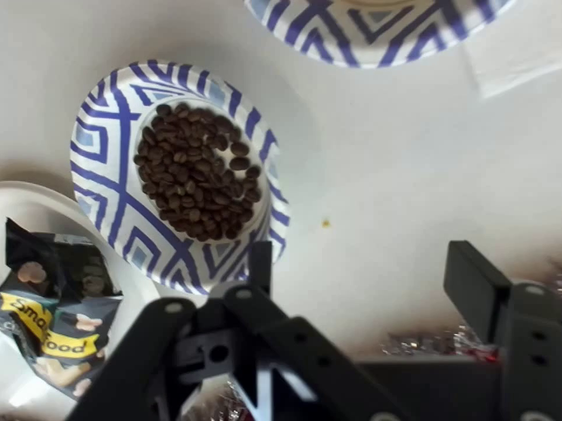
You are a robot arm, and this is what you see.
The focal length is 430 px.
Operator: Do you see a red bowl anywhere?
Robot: nope
